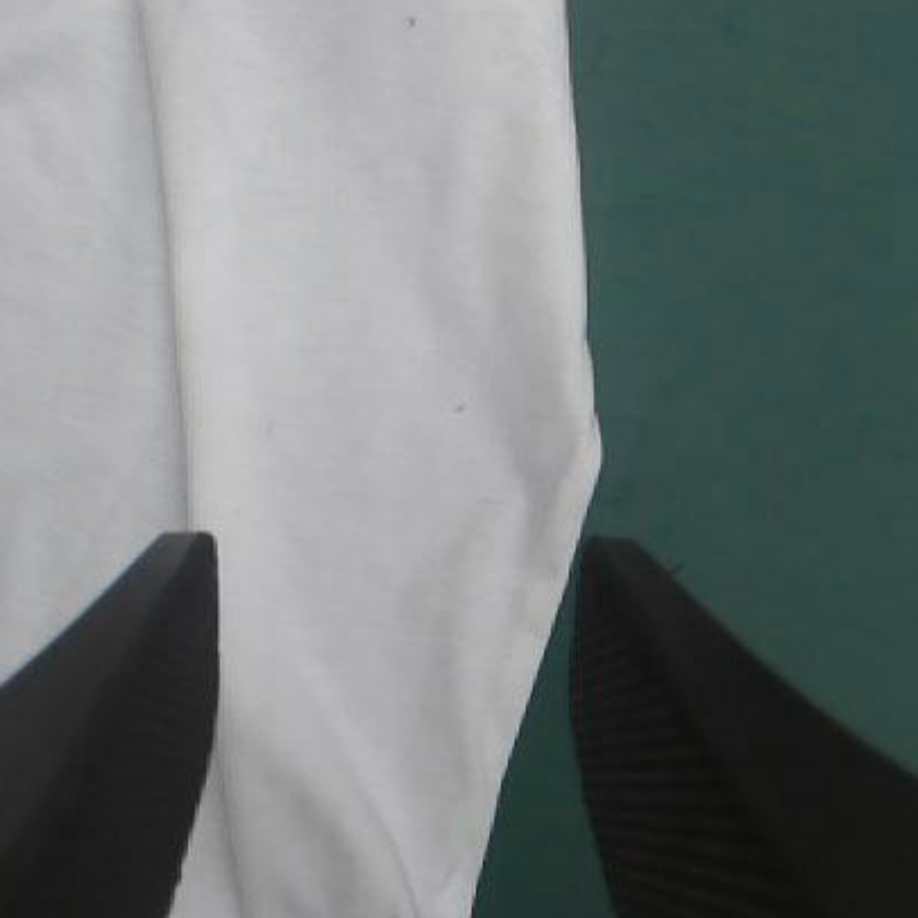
How far away along the pointing direction is the T-shirt @ column 121, row 171 from the gripper fingertips?
a. 17.0 in
b. 8.6 in
c. 12.1 in
b
Please report the left/right offset of the T-shirt @ column 121, row 171 from the gripper.
a. 3.1 in to the right
b. 3.1 in to the left
b
